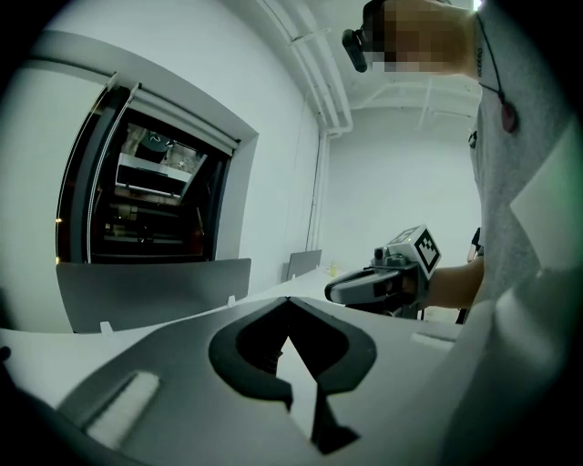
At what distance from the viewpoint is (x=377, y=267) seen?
0.729 feet

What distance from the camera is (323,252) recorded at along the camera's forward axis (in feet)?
6.383

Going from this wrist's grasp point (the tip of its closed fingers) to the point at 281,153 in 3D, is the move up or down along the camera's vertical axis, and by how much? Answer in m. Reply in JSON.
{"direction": "up", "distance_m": 0.682}

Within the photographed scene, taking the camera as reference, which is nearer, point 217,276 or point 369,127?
point 217,276

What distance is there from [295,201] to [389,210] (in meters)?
1.271

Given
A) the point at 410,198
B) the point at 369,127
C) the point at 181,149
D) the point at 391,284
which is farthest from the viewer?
the point at 369,127

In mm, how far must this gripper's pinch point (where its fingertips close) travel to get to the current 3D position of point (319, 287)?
1110

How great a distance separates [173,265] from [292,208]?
3.513ft

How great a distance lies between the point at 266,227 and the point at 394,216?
1642 mm

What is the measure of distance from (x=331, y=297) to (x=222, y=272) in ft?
1.824

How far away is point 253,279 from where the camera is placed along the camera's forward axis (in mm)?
896

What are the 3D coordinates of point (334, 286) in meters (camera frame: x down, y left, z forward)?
(0.083, -0.068, 0.190)

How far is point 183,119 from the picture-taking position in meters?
0.518

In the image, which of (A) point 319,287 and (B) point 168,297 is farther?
(A) point 319,287

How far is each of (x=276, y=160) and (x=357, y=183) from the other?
134.6cm

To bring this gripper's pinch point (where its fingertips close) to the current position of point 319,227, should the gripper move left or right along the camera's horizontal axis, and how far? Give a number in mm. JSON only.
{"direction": "right", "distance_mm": 408}

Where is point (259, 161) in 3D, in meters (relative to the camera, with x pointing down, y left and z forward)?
(-0.446, 0.194, 0.826)

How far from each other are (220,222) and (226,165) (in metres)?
0.413

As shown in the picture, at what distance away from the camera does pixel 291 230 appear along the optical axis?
4.383 ft

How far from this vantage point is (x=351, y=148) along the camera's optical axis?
73.16 inches

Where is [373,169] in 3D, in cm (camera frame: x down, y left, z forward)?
(-86.4, -120.6, 168.6)

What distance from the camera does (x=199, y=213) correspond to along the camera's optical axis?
96.3 cm

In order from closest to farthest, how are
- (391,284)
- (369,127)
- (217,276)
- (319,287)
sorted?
(391,284)
(217,276)
(319,287)
(369,127)

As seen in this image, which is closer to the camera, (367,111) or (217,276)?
(217,276)

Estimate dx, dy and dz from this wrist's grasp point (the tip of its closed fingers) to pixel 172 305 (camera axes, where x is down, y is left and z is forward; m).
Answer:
(0.237, 0.456, 0.286)

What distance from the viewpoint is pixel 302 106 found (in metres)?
1.285

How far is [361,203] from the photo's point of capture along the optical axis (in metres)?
1.751
